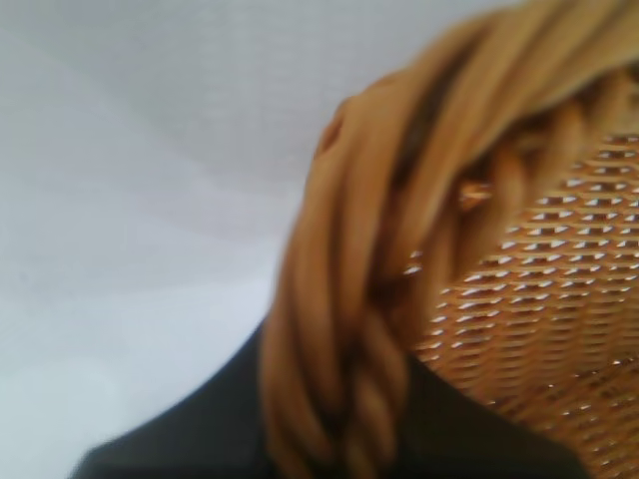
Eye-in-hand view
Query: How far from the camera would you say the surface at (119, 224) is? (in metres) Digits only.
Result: 0.173
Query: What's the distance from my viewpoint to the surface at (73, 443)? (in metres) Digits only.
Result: 0.204
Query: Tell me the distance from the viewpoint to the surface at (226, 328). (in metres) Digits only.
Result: 0.206
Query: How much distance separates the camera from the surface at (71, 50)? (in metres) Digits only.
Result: 0.148
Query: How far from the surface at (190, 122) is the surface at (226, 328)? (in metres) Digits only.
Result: 0.084
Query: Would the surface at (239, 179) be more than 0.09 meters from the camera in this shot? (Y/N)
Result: Y
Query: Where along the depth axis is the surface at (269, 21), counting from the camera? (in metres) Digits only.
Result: 0.160
